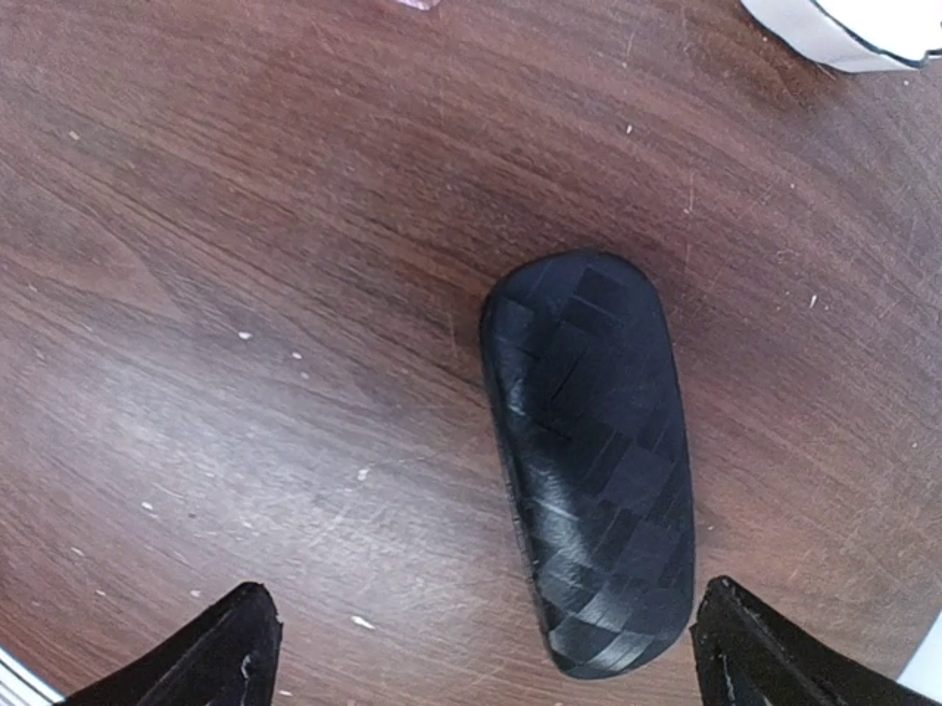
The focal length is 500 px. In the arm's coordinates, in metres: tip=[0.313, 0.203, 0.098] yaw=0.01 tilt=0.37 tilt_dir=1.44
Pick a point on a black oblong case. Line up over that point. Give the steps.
Black oblong case: pixel (580, 375)
Going straight down, the gripper lands at: (473, 485)
Offset right in the image ≈ 0.030 m
Offset up in the image ≈ 0.044 m
Image right, in the arm's axes = (cos(yaw), sin(yaw)) = (cos(0.01), sin(0.01)) = (1.000, 0.010)
Image up, in the arm's axes = (-sin(yaw), cos(yaw)) = (-0.010, 1.000)
Move = offset right × image right + offset up × image up = 0.030 × (1.000, 0.010) + 0.044 × (-0.010, 1.000) = (0.030, 0.044) m
Goal = tip + move = (0.313, 0.203) + (0.030, 0.044) = (0.343, 0.247) m
Length of the move = √(0.030² + 0.044²) = 0.053 m
Already lined up (within 0.02 m)? 0.053 ≥ 0.02, so no
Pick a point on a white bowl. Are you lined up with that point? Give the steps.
White bowl: pixel (848, 36)
Going straight down, the gripper lands at: (473, 485)
Offset right in the image ≈ 0.150 m
Offset up in the image ≈ 0.174 m
Image right, in the arm's axes = (cos(yaw), sin(yaw)) = (cos(0.01), sin(0.01)) = (1.000, 0.010)
Image up, in the arm's axes = (-sin(yaw), cos(yaw)) = (-0.010, 1.000)
Move = offset right × image right + offset up × image up = 0.150 × (1.000, 0.010) + 0.174 × (-0.010, 1.000) = (0.148, 0.175) m
Goal = tip + move = (0.313, 0.203) + (0.148, 0.175) = (0.461, 0.378) m
Length of the move = √(0.148² + 0.175²) = 0.229 m
Lined up (within 0.02 m)? 0.229 ≥ 0.02, so no
